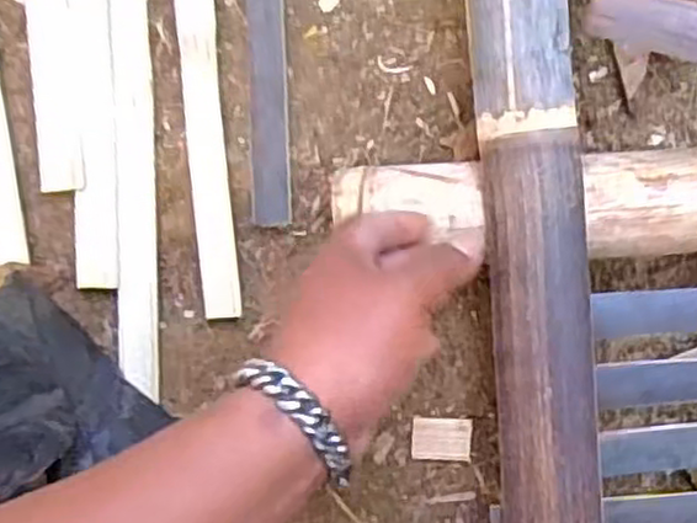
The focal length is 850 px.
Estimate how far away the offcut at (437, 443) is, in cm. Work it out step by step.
Endpoints: (410, 439), (472, 439)
True size ≈ 3.8 cm
Size in the image = 472 − 410 = 62 px
Depth = focal length × true size ÷ size in the image = 850 × 3.8 ÷ 62 = 52.1 cm
